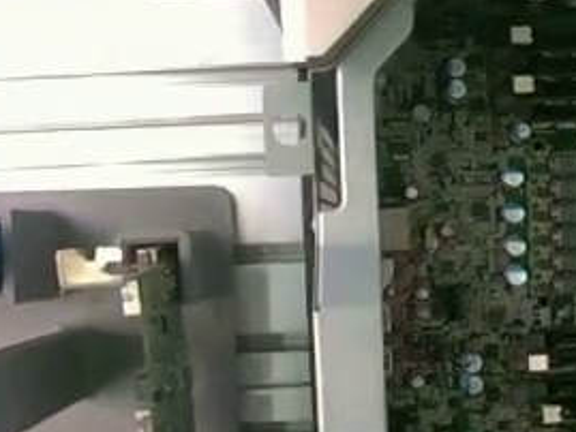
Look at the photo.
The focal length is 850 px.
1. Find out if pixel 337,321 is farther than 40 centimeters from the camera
no
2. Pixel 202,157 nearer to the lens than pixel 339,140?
no
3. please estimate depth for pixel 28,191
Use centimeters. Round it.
~39 centimeters
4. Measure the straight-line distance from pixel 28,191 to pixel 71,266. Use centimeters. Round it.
~14 centimeters
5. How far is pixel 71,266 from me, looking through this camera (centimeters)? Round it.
~26 centimeters
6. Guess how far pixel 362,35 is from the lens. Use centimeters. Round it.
~22 centimeters
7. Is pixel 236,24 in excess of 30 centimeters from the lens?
yes
